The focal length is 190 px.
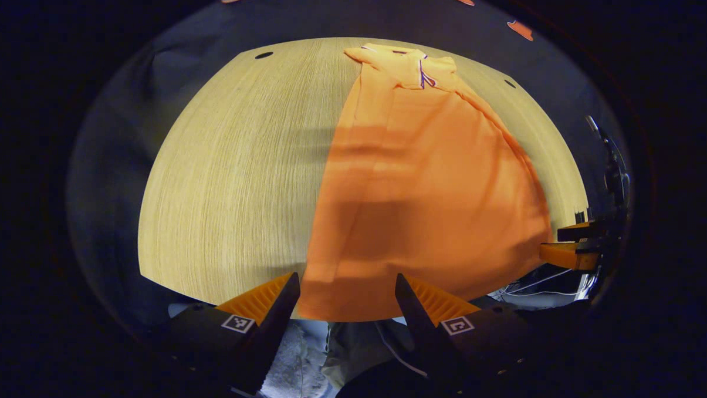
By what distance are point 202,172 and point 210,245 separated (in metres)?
0.124

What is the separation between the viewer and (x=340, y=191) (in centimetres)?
20.5

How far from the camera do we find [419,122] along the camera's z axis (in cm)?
24.1

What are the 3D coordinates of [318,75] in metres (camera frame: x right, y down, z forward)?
(-0.066, -0.276, 0.289)

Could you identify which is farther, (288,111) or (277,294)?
(288,111)

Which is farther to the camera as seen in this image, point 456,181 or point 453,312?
point 456,181

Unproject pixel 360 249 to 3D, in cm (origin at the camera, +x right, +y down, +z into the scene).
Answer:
(0.7, 6.0, 18.7)

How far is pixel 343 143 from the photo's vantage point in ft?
0.739

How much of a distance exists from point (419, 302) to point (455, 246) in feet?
0.388

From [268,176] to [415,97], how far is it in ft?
0.892

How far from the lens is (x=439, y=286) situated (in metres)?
0.176

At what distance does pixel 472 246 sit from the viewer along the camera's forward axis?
189mm

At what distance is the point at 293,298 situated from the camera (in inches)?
4.93

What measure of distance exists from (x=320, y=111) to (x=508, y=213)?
0.326 meters

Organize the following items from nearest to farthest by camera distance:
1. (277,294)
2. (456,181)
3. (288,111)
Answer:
(277,294) < (456,181) < (288,111)

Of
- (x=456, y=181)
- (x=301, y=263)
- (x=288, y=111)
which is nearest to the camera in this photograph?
(x=301, y=263)

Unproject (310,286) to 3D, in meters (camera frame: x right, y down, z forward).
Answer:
(-0.045, 0.104, 0.174)

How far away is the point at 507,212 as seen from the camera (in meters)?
0.202

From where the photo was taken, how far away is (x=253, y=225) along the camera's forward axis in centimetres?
19.2

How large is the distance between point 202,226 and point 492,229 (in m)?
0.382

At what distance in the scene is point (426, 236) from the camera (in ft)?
0.633

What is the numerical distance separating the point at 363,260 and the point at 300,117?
9.31 inches

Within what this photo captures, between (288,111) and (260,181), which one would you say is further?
(288,111)
